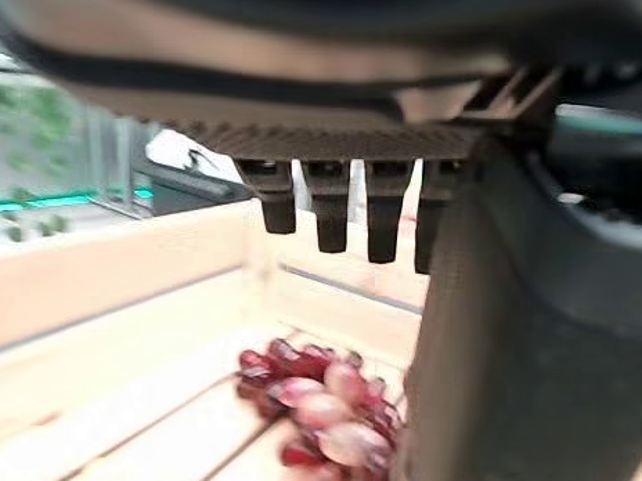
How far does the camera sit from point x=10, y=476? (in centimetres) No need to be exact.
24 cm
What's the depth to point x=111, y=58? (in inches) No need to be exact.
2 in
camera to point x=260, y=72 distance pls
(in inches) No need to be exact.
2 in
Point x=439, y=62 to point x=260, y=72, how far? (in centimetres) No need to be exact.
2 cm
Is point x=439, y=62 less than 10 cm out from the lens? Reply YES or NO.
YES
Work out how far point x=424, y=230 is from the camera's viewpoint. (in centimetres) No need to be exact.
13 cm
